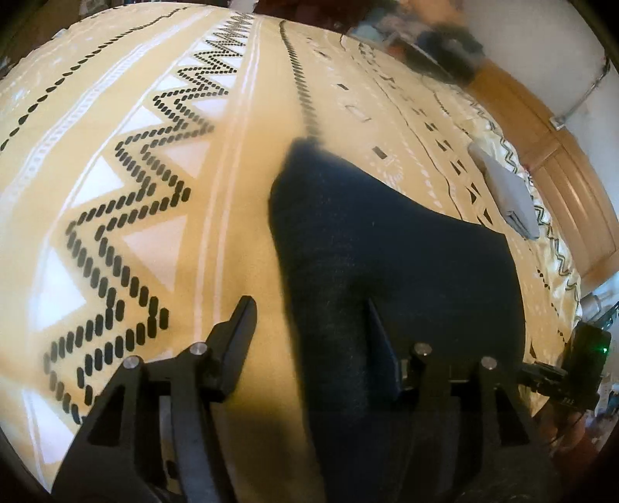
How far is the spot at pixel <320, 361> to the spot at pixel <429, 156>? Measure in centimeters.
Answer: The distance is about 40.1cm.
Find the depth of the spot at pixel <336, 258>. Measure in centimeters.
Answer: It's about 12.0cm away.
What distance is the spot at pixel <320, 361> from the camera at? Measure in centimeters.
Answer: Its depth is about 9.7cm.
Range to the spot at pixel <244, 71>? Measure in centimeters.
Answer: About 23.3cm from the camera.
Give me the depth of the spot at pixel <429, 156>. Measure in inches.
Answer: The depth is 14.3in.
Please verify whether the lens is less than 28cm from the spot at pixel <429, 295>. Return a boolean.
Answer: true
